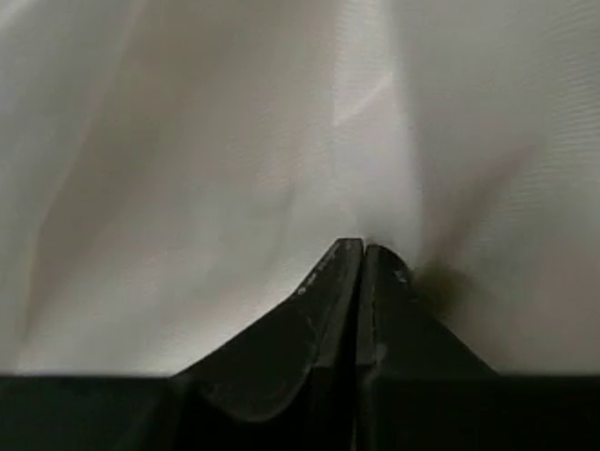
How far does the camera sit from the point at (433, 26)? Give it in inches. Close to 5.5 in.
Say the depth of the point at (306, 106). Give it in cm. Around 17.4 cm.
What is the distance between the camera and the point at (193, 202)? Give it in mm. Roughly 203 mm.
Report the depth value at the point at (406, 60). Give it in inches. 5.7 in, roughly.
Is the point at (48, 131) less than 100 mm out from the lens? no
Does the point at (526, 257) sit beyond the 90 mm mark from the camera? yes
